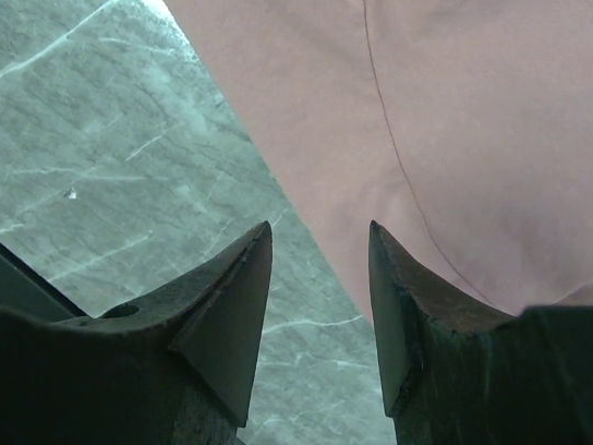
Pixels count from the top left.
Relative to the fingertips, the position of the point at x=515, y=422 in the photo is lower.
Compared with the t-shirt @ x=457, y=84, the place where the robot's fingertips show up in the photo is lower.
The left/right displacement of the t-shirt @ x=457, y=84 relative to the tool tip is 67 millimetres right.
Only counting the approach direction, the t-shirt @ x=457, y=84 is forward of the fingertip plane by 94 millimetres.
